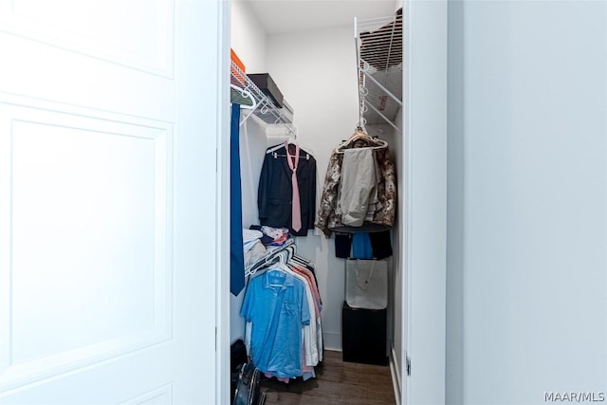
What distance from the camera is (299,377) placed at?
2.30 m

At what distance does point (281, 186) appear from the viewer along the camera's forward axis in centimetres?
273

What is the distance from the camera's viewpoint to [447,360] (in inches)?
31.0

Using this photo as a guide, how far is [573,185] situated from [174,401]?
1.05 meters

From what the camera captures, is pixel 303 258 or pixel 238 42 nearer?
pixel 238 42

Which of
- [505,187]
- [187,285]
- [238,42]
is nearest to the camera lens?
[505,187]

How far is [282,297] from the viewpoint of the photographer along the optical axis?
213cm

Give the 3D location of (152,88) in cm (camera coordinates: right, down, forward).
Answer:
(-42, -31, 84)

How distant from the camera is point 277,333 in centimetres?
210

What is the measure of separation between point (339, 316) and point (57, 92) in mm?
2700

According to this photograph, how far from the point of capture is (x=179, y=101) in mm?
890

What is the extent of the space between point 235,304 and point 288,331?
415mm

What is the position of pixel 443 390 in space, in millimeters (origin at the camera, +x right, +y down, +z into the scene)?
(348, 467, 757)

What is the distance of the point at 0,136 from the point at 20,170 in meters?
0.07

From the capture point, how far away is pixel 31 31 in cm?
66

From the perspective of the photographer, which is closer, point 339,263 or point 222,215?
point 222,215

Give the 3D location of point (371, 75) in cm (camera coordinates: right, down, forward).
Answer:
(39, -73, 175)

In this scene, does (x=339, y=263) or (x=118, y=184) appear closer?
(x=118, y=184)

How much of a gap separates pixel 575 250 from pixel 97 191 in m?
0.93

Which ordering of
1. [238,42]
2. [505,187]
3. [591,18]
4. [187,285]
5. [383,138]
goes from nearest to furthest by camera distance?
1. [591,18]
2. [505,187]
3. [187,285]
4. [238,42]
5. [383,138]

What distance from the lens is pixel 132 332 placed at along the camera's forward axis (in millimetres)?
813

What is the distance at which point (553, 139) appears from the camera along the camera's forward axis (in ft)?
1.32

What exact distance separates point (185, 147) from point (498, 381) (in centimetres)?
92
